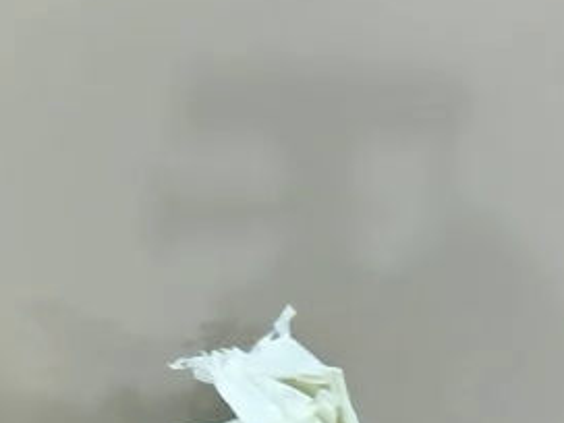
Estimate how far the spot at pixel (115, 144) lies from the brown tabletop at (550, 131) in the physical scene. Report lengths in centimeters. 12.7 centimetres
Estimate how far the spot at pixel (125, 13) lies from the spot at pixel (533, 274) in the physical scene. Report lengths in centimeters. 14.2 centimetres
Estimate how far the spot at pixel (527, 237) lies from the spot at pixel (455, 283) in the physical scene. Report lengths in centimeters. 2.6 centimetres
